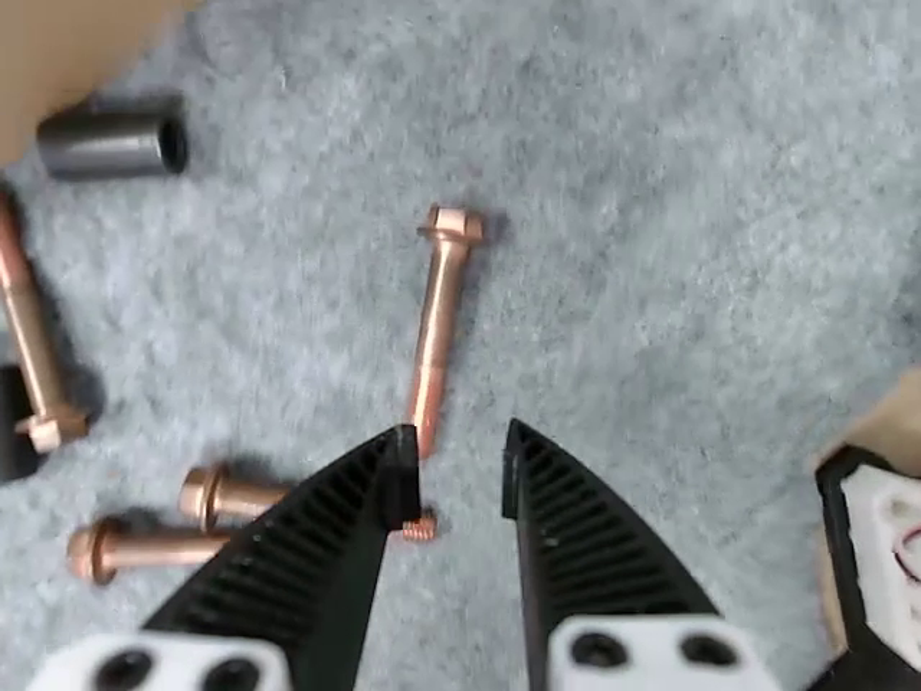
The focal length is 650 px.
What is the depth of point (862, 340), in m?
0.19
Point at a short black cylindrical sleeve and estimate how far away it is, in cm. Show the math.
Pixel: (114, 140)
Edge pixels: (38, 146), (186, 146)
Size in the image = 186 − 38 = 148 px
True size ≈ 4.1 cm
Depth = focal length × true size ÷ size in the image = 650 × 4.1 ÷ 148 = 18.0 cm
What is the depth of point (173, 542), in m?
0.20
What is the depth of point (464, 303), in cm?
19.7
